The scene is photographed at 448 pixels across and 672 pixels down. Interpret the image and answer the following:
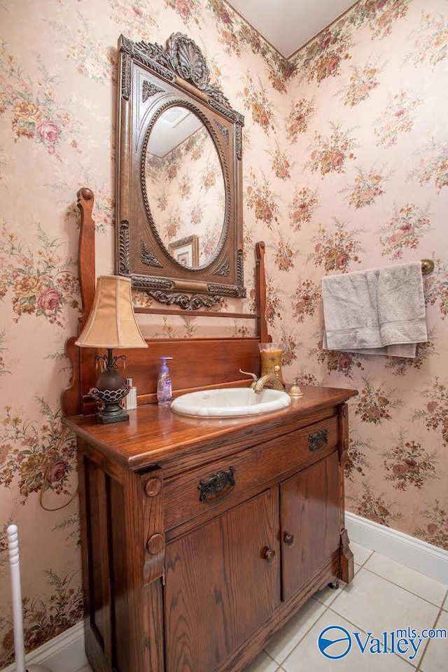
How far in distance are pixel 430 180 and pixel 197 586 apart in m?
1.72

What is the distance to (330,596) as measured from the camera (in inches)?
48.8

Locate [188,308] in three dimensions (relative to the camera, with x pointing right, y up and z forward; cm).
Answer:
(-15, 12, 130)

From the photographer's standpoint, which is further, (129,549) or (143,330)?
(143,330)

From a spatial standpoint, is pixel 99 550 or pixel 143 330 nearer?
pixel 99 550

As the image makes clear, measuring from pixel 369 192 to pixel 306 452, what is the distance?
1.28m

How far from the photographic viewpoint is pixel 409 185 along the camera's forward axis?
4.54ft

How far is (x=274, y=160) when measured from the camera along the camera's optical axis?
176 centimetres

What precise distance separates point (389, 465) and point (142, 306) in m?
1.37

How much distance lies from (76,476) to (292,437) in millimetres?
731

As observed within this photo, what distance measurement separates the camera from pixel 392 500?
1.46m

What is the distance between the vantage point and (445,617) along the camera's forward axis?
44.4 inches

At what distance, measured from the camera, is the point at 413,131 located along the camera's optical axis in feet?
4.49

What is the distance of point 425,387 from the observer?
136 centimetres

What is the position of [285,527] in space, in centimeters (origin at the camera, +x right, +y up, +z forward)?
(21, -64, 101)

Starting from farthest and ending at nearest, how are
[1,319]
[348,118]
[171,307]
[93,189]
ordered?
[348,118]
[171,307]
[93,189]
[1,319]

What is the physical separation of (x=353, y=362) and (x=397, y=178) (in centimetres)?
90

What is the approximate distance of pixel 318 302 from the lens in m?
1.71

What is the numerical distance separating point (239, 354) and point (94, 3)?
1.43 metres

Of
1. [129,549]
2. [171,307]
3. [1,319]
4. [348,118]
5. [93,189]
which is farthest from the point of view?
[348,118]

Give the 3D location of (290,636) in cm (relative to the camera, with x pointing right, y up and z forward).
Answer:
(24, -106, 107)

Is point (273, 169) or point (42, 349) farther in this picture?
point (273, 169)

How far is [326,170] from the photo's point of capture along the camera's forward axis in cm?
168
